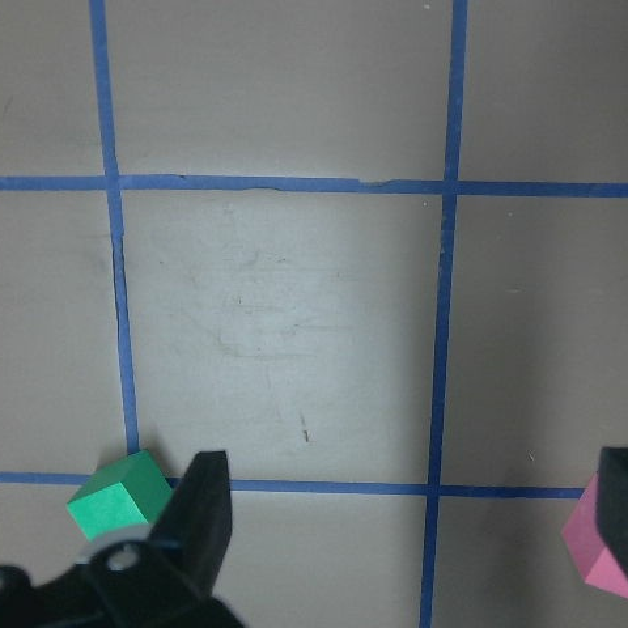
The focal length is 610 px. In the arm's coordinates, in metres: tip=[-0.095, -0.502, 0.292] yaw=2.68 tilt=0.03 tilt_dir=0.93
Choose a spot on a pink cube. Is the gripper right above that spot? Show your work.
Pink cube: at (601, 572)
Where the gripper would land: (396, 271)
Error right in the image ≈ 0.146 m
Error up in the image ≈ -0.213 m
Image right, in the arm's axes = (cos(yaw), sin(yaw)) = (cos(2.68), sin(2.68)) = (-0.895, 0.445)
Image up, in the arm's axes = (-sin(yaw), cos(yaw)) = (-0.445, -0.895)
Move = error right · image right + error up · image up = 0.146 · (-0.895, 0.445) + (-0.213) · (-0.445, -0.895) = (-0.036, 0.256) m
Goal = tip + move = (-0.095, -0.502) + (-0.036, 0.256) = (-0.131, -0.246) m
Length of the move = √((-0.036)² + 0.256²) = 0.259 m
Lined up (within 0.02 m)? 0.259 ≥ 0.02, so no
